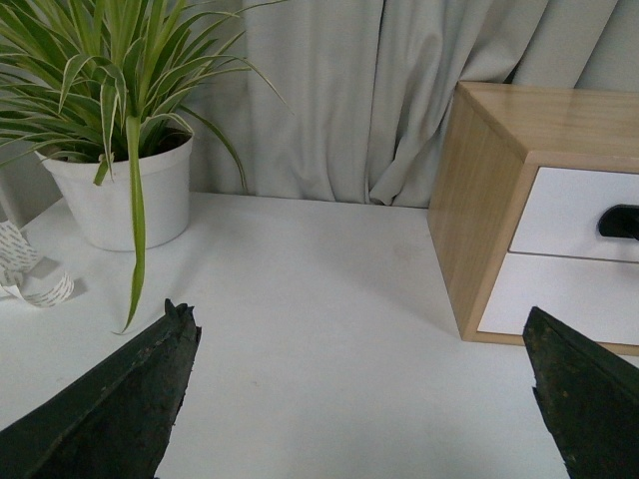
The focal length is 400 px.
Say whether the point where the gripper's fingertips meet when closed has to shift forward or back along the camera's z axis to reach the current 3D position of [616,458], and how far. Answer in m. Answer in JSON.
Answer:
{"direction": "back", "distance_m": 0.029}

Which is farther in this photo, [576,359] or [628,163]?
[628,163]

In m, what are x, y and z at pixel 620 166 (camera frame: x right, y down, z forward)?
(0.224, -0.059, 0.294)

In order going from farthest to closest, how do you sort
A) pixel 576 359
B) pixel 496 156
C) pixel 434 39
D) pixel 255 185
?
pixel 255 185 → pixel 434 39 → pixel 496 156 → pixel 576 359

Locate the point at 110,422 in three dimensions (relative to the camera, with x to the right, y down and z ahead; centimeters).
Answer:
(-3.6, 3.0, 6.7)

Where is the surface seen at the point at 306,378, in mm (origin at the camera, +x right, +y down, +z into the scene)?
(-12, 123, 366)

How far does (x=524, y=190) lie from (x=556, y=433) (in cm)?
26.1

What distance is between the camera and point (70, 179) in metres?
0.429

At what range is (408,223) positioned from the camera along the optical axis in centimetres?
61.5

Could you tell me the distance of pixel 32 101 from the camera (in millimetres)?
403

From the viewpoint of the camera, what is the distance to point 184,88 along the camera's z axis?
0.440 m

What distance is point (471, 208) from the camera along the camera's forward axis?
0.412 m

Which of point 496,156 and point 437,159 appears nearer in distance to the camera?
point 496,156

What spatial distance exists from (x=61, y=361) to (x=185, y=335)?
35.2 centimetres

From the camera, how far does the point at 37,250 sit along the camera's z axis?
49.1 centimetres

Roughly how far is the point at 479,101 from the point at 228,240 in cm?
35.4

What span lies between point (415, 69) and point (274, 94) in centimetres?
19.0

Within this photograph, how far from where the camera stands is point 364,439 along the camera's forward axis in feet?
1.050

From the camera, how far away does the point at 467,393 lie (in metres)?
0.360

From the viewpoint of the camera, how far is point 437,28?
46.6cm

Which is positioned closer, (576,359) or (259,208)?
(576,359)

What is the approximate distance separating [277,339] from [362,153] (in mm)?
311

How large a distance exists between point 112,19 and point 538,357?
475 millimetres

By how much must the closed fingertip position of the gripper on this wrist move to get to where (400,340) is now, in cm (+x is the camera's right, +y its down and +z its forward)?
(7.5, 7.7, 30.8)

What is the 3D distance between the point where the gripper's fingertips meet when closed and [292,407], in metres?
0.269

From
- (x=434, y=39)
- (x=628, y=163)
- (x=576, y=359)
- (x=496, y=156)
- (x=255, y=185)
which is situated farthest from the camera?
(x=255, y=185)

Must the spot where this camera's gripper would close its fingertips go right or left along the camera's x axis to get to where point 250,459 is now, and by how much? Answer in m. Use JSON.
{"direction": "left", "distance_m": 0.062}
